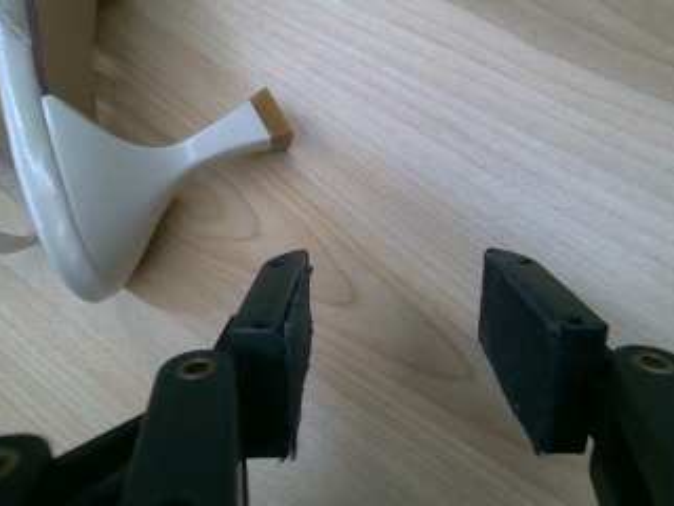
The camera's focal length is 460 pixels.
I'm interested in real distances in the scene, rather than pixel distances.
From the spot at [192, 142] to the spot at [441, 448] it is 110mm.
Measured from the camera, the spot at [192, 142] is 129mm away.
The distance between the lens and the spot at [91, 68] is 133mm.
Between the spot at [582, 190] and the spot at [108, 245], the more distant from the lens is the spot at [582, 190].
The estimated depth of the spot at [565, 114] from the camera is 139mm.
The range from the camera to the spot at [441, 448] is 126mm.
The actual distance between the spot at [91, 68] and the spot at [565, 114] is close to 142mm.
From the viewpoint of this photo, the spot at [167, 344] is 141mm away.
